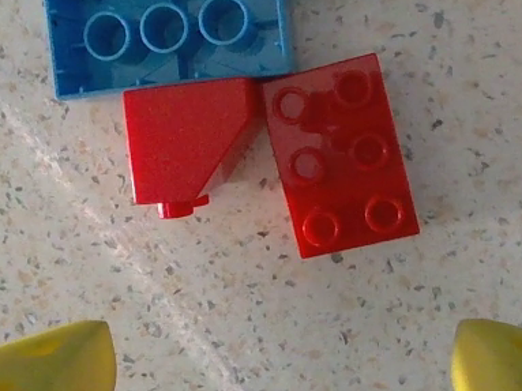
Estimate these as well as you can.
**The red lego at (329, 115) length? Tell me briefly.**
My estimate is 4.6 centimetres.

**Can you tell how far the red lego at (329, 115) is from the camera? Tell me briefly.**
About 13.5 centimetres from the camera.

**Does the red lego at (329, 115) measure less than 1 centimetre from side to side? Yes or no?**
no

